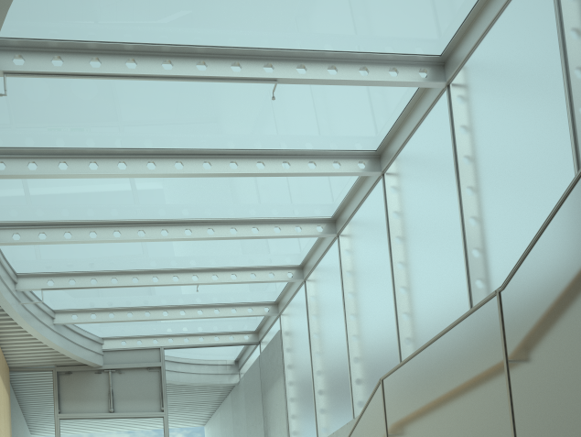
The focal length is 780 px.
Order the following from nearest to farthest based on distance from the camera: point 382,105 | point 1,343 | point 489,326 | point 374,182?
point 489,326 → point 382,105 → point 374,182 → point 1,343

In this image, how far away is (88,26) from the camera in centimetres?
711

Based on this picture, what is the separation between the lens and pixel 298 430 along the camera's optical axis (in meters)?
12.6

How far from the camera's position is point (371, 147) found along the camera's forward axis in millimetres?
9584

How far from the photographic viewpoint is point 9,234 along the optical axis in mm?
10054

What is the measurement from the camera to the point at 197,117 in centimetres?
853

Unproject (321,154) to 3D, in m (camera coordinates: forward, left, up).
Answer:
(9.55, -0.35, 0.67)

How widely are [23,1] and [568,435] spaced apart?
5.41 m

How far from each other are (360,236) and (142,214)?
275 centimetres

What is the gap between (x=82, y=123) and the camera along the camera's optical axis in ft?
27.3

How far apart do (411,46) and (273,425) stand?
8.20 m

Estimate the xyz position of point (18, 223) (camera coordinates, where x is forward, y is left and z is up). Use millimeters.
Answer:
(10078, 3313, -84)

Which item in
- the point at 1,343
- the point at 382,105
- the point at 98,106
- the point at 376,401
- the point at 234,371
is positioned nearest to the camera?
the point at 376,401

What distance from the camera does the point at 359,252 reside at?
1032 cm

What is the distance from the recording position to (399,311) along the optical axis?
29.2 ft

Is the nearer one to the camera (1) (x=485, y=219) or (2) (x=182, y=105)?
(1) (x=485, y=219)

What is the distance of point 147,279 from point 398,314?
4592 mm

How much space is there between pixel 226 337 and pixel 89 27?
918 centimetres

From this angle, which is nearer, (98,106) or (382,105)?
(98,106)

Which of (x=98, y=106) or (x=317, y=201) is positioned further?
(x=317, y=201)

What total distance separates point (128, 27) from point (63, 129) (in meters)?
1.63

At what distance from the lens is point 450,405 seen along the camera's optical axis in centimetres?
405

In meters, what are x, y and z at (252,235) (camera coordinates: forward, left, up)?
(10.84, 0.51, -0.23)
